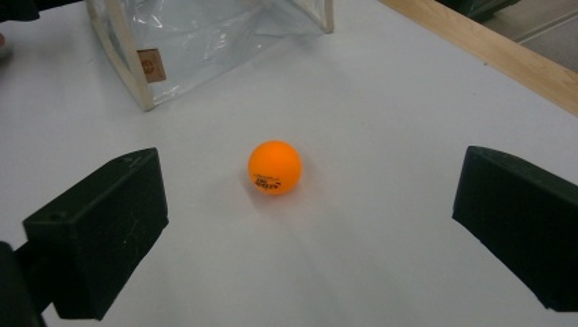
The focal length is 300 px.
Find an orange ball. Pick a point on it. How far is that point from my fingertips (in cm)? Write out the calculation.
Where the fingertips would meet: pixel (311, 180), depth ≈ 11.2 cm
Orange ball: pixel (273, 166), depth ≈ 20.4 cm
Forward = object depth - fingertip depth = 20.4 - 11.2 = 9.2 cm
Right of the fingertips ≈ -1.9 cm
Down from the fingertips ≈ -0.4 cm
Distance = sqrt(forward^2 + right^2 + down^2) = sqrt(9.2^2 + (-1.9)^2 + (-0.4)^2) = 9.4 cm
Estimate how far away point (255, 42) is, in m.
0.350
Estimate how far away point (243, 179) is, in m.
0.240
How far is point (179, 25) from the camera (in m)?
0.378
